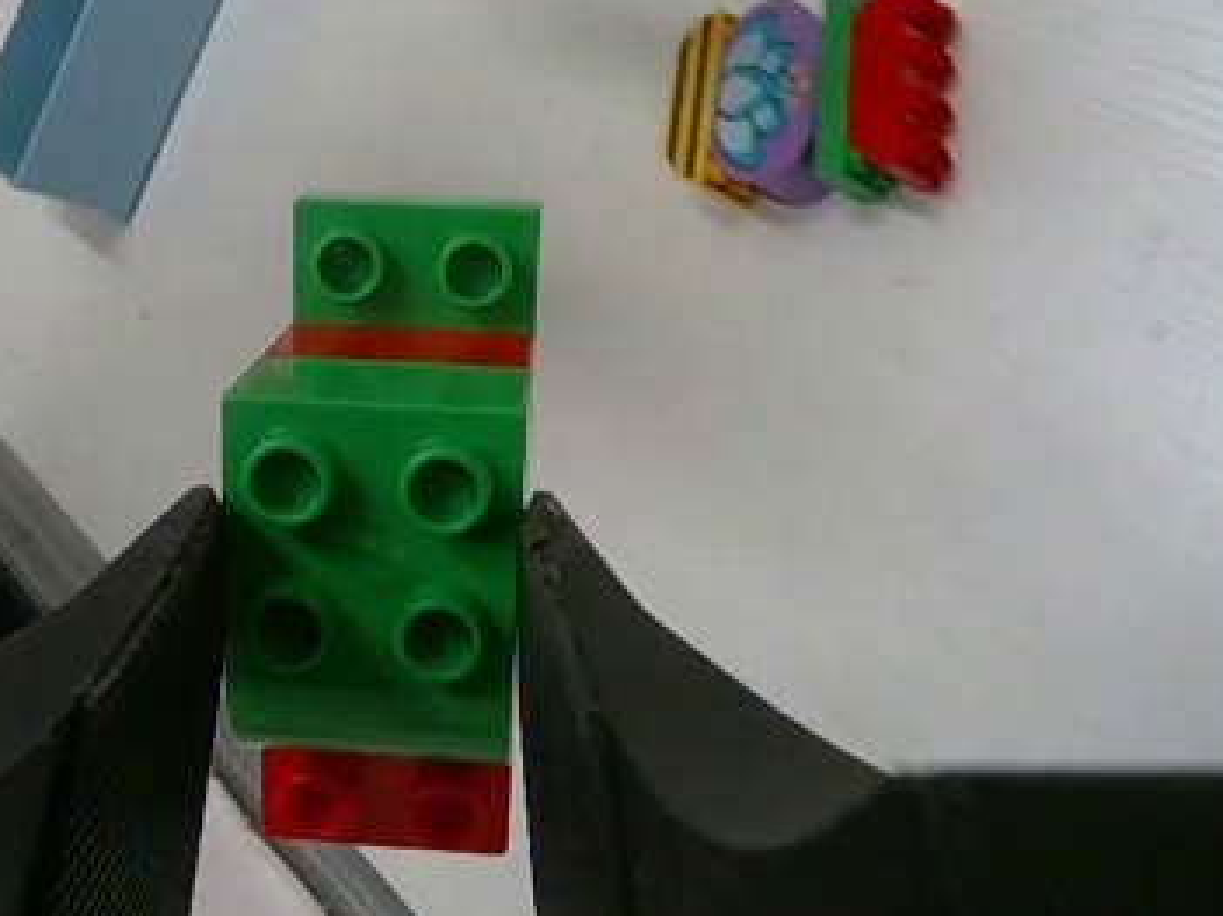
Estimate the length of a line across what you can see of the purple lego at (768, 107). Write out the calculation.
Actual size ~ 6.6 cm
Endpoints: (764, 5), (772, 196)
Apparent size = sqrt((772 - 764)**2 + (196 - 5)**2) = 191 px
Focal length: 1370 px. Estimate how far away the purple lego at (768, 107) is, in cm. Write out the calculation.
Depth = focal length * actual size / apparent size = 1370 * 6.6 / 191 = 47.3 cm
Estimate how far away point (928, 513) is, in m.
0.422
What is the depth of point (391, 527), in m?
0.143
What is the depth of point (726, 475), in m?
0.474
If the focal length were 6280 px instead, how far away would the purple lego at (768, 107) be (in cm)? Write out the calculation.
Depth = focal length * actual size / apparent size = 6280 * 6.6 / 191 = 217.0 cm
